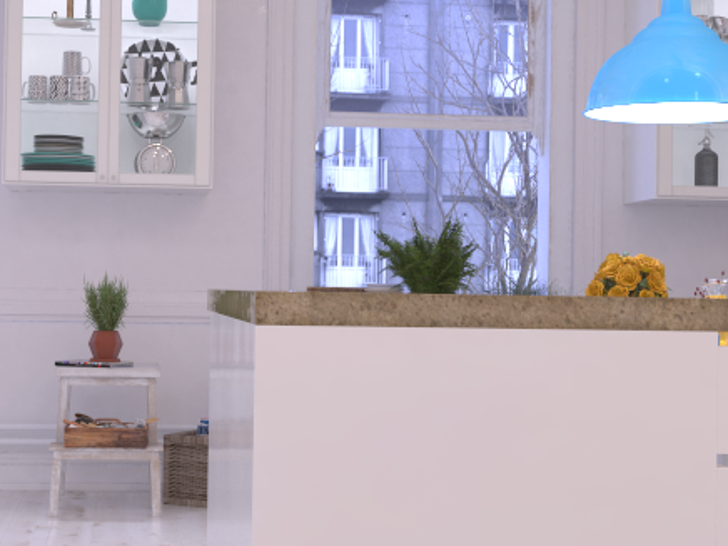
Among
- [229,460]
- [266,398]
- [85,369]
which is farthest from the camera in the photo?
[85,369]

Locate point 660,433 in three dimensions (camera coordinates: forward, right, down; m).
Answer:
(2.04, 0.40, 0.22)

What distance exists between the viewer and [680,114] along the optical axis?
4952 mm

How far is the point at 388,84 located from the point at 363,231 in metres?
3.26

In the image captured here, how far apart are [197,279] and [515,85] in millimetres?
1647

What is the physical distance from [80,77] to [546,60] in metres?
2.08

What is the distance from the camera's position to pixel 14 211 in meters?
6.07

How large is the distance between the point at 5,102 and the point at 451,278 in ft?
6.10

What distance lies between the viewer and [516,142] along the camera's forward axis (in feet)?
28.4

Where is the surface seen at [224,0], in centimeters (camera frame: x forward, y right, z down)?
(622, -59, -115)

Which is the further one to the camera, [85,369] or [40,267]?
[40,267]

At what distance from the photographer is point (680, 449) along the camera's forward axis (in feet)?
6.71

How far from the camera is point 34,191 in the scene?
20.0ft

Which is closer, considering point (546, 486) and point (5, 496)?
point (546, 486)

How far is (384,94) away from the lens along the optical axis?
6.48 m

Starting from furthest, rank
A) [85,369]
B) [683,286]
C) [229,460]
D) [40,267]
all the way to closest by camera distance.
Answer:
[683,286], [40,267], [85,369], [229,460]

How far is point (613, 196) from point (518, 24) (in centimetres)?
86

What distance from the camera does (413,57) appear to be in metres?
6.49

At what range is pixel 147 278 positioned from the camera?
616 cm

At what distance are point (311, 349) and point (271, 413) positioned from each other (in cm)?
10

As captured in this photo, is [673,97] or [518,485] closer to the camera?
[518,485]

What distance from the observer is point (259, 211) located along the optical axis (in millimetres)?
6233

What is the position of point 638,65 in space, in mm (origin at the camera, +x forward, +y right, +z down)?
(4505, 820, -621)
